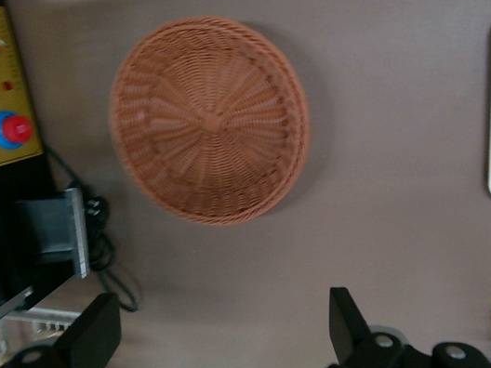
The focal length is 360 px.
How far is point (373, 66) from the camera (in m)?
0.505
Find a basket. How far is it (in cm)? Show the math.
Location: (210, 111)
Edges: (210, 18), (210, 223)
Apparent size = 223 - 18 = 205 px
Actual size ~ 29.0 cm
Distance from the camera = focal length * actual size / apparent size = 360 * 29.0 / 205 = 50.9 cm
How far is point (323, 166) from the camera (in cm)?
55.3
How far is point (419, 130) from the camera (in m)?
0.519
